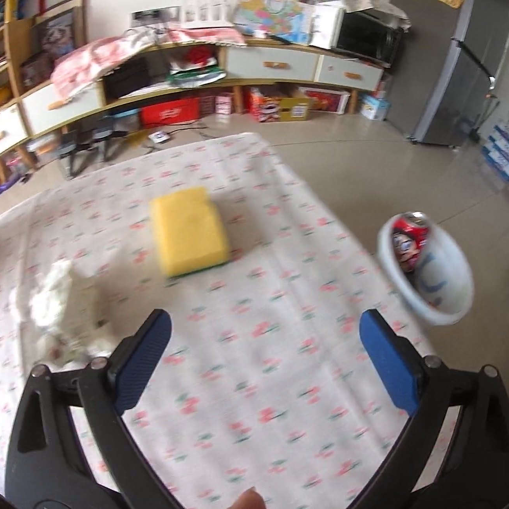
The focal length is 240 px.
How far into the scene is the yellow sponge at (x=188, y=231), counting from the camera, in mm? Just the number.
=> 211
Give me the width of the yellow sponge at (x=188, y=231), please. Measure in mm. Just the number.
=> 67
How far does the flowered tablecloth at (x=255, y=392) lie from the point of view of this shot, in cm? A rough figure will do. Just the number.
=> 17
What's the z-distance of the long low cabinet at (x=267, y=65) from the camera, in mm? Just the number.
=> 871
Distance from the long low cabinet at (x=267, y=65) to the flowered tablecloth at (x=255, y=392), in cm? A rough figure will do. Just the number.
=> 117
